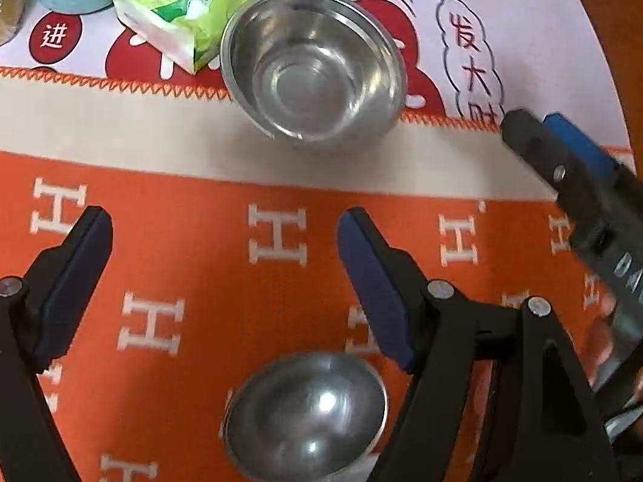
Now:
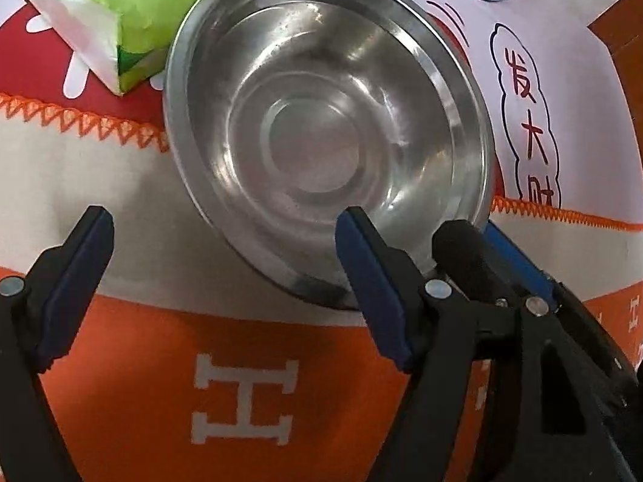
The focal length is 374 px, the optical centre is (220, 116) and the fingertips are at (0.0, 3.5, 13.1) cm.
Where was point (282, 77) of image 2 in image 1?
[280, 54]
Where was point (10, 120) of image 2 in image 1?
[133, 94]
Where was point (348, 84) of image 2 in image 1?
[318, 53]
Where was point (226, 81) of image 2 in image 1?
[250, 60]
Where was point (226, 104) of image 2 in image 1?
[252, 72]
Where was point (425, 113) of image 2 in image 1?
[363, 61]
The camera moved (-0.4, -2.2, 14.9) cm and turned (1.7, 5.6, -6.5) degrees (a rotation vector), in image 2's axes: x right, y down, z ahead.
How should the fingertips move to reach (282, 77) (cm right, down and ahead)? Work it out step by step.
Same point in image 1: (280, 54)
Lens distortion: small
With the camera's turn undone = (280, 54) rotated by (-1.7, -5.6, 6.5) degrees = (249, 71)
Disparity in x = 249 - 282 = -33 px
Pixels from centre = 249 - 220 = 29 px
Depth = (focal length × move right - pixels from centre × move ahead) / disparity = (374 × (-0.4) - 29 × 14.9) / (-33) = (-149.6 - 432.1) / (-33) = -581.7 / (-33) = 17.6 cm
Right of the camera = (x - centre x) × depth / focal length = (282 - 220) × 17.6 / 374 = 2.9 cm
Down from the camera = (y - centre y) × depth / focal length = (77 - 116) × 17.6 / 374 = -1.8 cm
Offset = (right, down, depth) - fingertips = (2.9, -1.8, 17.6) - (0.0, 3.5, 13.1) = (2.9, -5.3, 4.5) cm
Between the fingers? no
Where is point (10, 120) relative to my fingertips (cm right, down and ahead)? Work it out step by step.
Same point in image 1: (133, 94)
Lens distortion: too large to triangulate
Estimated depth ≈ 15.6 cm
Right of the camera ≈ -9.9 cm
Down from the camera ≈ 0.2 cm
Offset = (right, down, depth) - fingertips = (-9.9, 0.2, 15.6) - (0.0, 3.5, 13.1) = (-9.9, -3.3, 2.5) cm
Between the fingers? no
